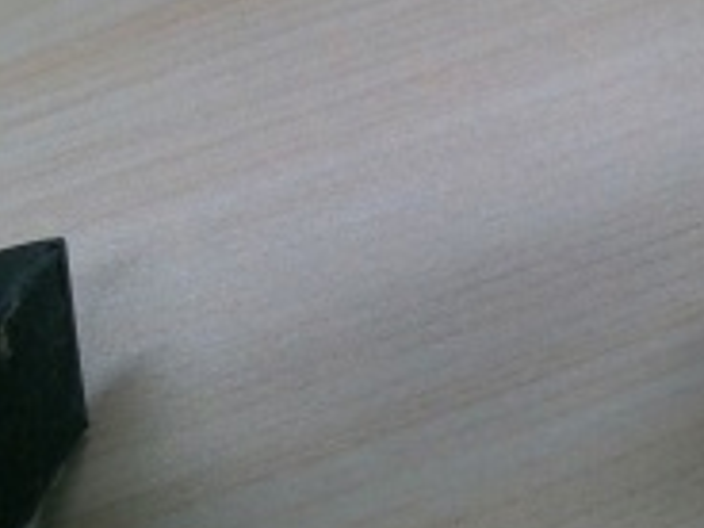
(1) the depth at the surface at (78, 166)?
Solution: 5.2 inches
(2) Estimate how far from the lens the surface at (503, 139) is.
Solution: 5.2 inches
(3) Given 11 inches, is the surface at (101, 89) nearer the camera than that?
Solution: yep
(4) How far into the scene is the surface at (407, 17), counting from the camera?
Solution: 5.5 inches
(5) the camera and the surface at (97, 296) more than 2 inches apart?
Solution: yep
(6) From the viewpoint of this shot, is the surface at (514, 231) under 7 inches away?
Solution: yep
